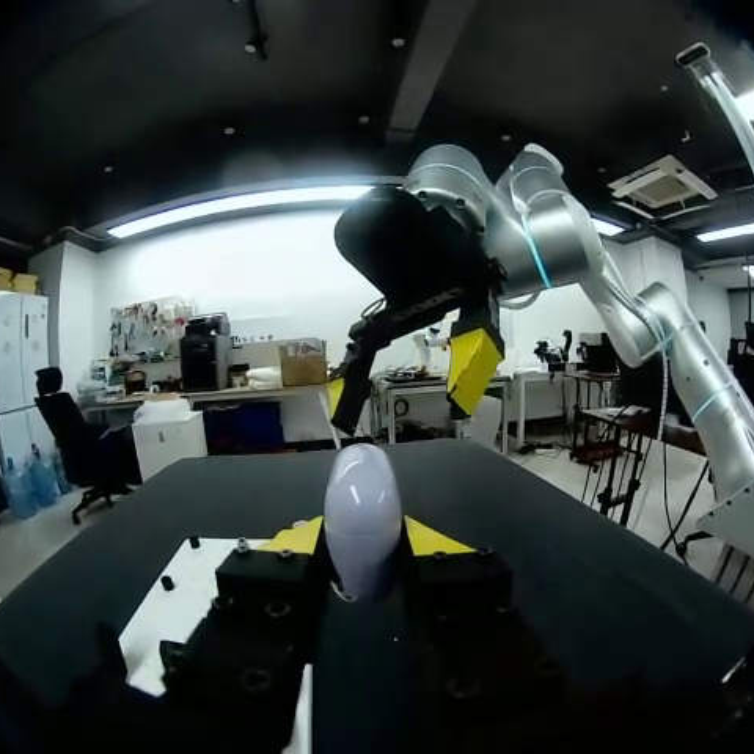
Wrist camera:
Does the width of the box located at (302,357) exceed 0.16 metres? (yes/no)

Yes

